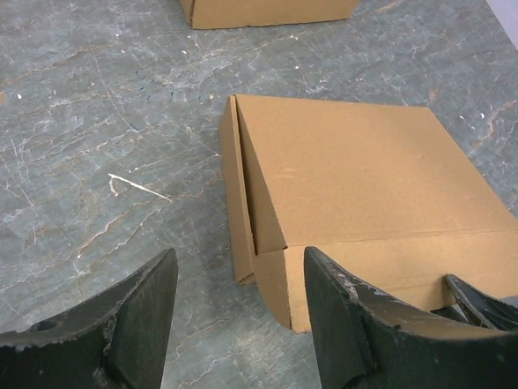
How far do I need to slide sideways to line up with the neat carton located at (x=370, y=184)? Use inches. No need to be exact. About 5 inches right.
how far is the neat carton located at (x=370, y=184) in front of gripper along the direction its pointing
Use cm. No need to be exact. 13 centimetres along the approach axis.
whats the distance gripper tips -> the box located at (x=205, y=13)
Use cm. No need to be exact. Something like 38 centimetres.
